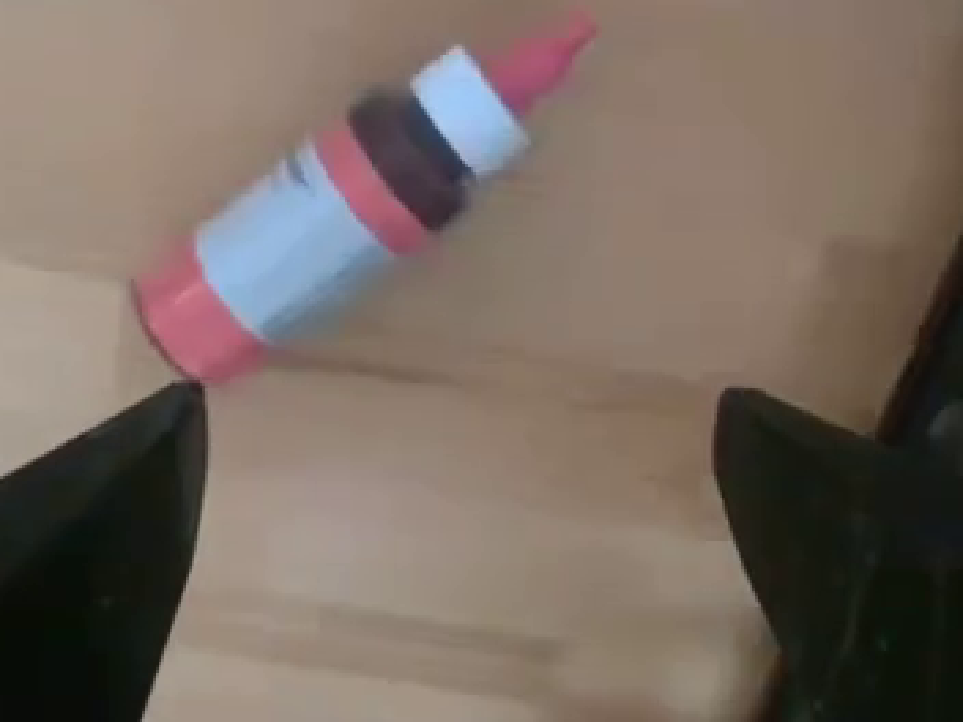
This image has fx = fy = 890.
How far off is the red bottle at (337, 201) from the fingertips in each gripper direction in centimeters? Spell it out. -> Left two centimetres; up zero centimetres; forward nine centimetres.
